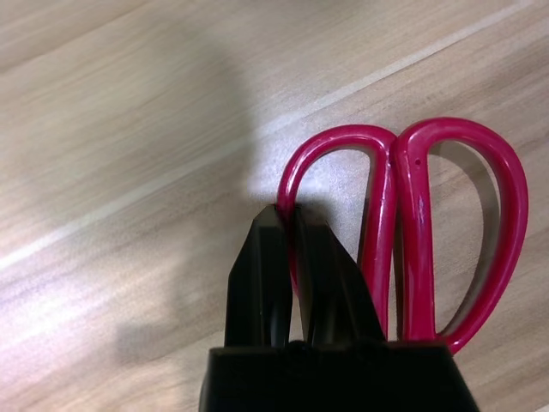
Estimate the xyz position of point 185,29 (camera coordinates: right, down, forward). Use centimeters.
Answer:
(-3.5, -7.0, 13.3)

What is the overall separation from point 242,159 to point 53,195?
0.263ft

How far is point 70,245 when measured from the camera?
143 mm

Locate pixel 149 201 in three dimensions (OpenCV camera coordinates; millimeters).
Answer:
(-52, -3, 141)

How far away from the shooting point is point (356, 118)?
13.9 cm

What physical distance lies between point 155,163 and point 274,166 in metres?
0.049

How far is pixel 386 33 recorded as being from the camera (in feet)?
0.443

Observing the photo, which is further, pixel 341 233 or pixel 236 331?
pixel 341 233

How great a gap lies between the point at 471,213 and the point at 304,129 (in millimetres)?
83

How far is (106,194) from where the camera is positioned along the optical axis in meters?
0.140

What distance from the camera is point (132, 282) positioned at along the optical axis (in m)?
0.145

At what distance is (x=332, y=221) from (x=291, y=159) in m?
0.033

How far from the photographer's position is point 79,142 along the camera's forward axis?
13.7cm

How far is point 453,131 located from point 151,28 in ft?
0.396

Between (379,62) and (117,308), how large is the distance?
0.151 meters

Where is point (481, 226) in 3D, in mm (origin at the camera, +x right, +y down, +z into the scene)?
(92, 8, 150)

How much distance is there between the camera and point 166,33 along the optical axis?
133 mm

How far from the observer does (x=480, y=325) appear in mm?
139

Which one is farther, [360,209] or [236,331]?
[360,209]

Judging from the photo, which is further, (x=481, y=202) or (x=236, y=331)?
(x=481, y=202)

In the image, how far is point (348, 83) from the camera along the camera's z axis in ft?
0.450
